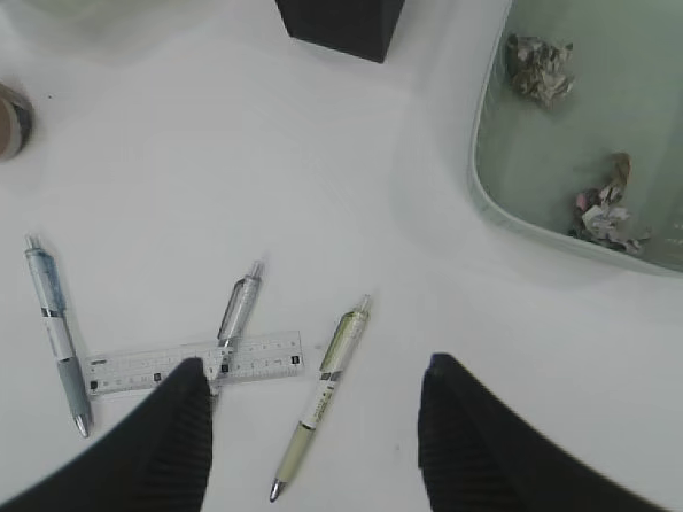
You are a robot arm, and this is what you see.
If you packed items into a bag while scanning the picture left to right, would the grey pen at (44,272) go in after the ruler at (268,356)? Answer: no
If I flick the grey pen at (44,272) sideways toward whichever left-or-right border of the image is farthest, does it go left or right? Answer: right
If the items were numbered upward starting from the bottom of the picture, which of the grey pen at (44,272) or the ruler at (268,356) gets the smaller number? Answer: the ruler
